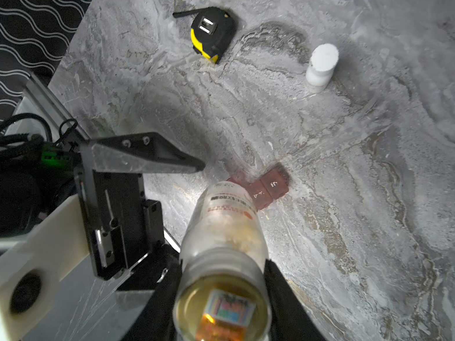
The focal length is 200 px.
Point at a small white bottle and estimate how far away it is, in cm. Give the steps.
Location: (324, 58)
Edge pixels: (309, 63), (333, 72)
Size in pixels = √((333 − 309)² + (72 − 63)²) = 26 px
Real size ≈ 3.1 cm
Depth = focal length × real size ÷ size in pixels = 200 × 3.1 ÷ 26 = 23.8 cm
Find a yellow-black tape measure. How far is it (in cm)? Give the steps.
Location: (213, 26)
Edge pixels: (191, 40), (230, 16)
Size in pixels = √((230 − 191)² + (40 − 16)²) = 46 px
Real size ≈ 7.4 cm
Depth = focal length × real size ÷ size in pixels = 200 × 7.4 ÷ 46 = 32.2 cm
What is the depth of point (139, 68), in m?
0.409
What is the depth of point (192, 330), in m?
0.076
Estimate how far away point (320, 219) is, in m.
0.299
